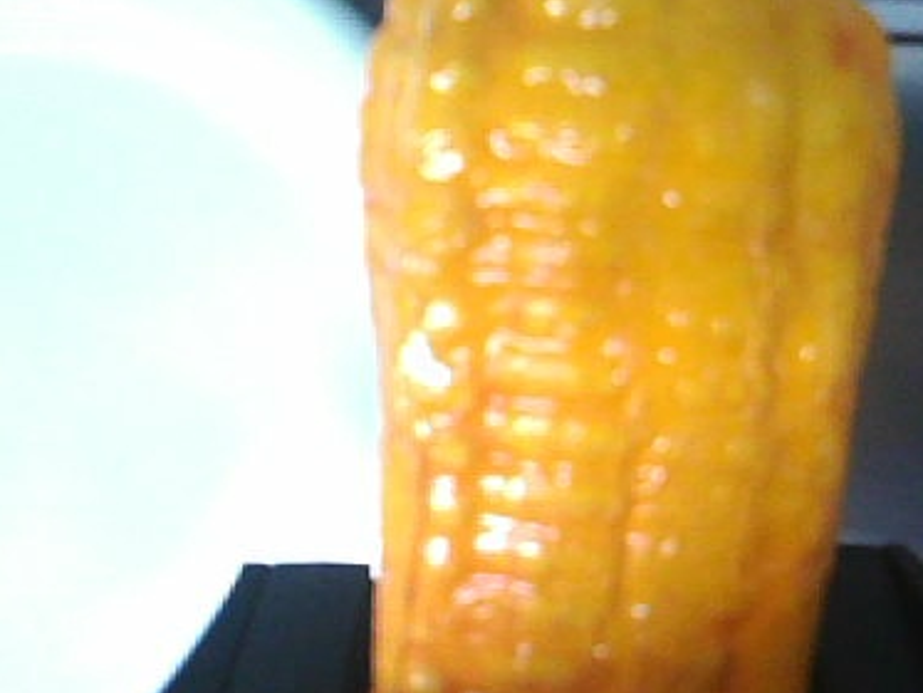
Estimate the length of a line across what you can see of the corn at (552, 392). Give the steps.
Physical size ≈ 3.5 cm
Endpoints: (382, 392), (854, 392)
Size in pixels = 854 - 382 = 472 px
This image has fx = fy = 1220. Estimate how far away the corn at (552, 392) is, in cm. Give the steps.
Distance = focal length · physical size / size in pixels = 1220 · 3.5 / 472 = 9.0 cm
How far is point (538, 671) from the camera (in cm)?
8.5
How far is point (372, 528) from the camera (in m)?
0.21
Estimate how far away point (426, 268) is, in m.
0.09
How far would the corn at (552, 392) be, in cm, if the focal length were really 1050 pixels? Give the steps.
Distance = focal length · physical size / size in pixels = 1050 · 3.5 / 472 = 7.8 cm
